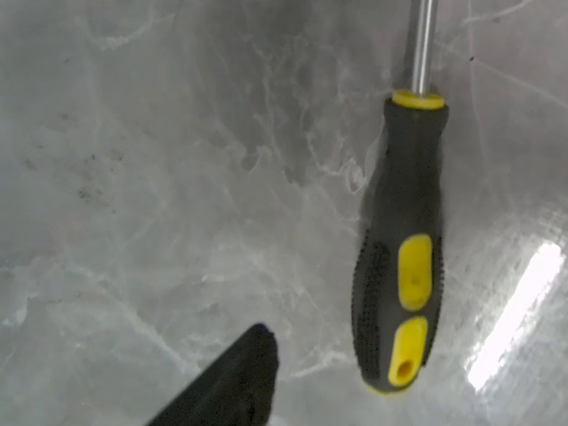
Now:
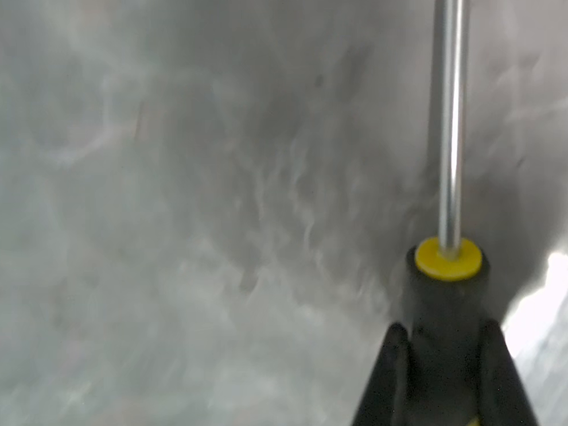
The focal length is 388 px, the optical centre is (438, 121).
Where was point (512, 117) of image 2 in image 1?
[467, 21]
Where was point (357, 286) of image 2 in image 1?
[339, 165]
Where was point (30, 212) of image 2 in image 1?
[75, 90]
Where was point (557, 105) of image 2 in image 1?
[500, 13]
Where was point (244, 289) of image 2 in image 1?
[245, 166]
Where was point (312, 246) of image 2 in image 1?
[305, 128]
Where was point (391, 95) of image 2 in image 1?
[377, 0]
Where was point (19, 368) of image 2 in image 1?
[41, 239]
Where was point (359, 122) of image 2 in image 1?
[351, 21]
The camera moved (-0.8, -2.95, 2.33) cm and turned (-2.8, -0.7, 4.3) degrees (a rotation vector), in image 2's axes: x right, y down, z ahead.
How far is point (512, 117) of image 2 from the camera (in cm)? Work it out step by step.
In image 1: (467, 21)
Lens distortion: small, but non-square pixels can throw off triangulation
Depth by eye ≈ 7.8 cm
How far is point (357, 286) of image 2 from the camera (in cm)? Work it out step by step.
In image 1: (339, 165)
Lens distortion: small, but non-square pixels can throw off triangulation
Depth by eye ≈ 9.7 cm
